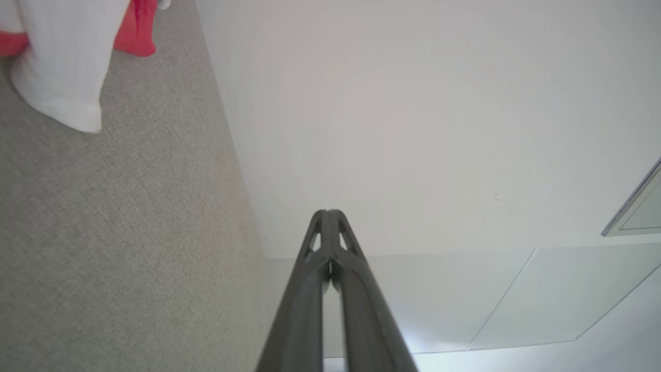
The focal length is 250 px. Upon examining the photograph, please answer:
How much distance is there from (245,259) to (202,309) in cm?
14.3

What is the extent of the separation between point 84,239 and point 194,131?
15.7 cm

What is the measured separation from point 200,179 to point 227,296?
0.536 feet

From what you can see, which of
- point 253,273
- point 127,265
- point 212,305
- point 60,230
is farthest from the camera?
point 253,273

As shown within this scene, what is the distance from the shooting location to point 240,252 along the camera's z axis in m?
0.389

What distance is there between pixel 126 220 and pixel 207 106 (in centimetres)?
18.0

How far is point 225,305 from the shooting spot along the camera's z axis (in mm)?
323

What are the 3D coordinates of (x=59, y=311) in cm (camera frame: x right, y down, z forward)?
(-14.7, 7.2, 12.9)

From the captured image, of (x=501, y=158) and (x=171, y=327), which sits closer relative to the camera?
(x=171, y=327)

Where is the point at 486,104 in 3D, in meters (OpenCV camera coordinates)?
(0.322, -0.153, 0.511)

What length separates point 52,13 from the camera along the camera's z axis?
12.7 cm

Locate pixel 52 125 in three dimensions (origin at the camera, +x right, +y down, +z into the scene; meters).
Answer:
(-0.148, -0.029, 0.128)

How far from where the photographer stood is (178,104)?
0.807 feet

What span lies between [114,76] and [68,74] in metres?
0.038

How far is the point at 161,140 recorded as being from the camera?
0.217 meters

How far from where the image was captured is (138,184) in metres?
0.187

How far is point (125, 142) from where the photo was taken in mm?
177

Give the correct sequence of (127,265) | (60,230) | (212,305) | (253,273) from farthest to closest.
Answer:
(253,273) → (212,305) → (127,265) → (60,230)

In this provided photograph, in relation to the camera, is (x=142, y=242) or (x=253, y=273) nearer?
(x=142, y=242)

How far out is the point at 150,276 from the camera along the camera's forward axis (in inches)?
7.63

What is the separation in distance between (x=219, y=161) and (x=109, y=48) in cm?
18.7

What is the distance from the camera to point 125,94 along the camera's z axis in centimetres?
17.9

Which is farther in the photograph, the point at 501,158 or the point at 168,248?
the point at 501,158
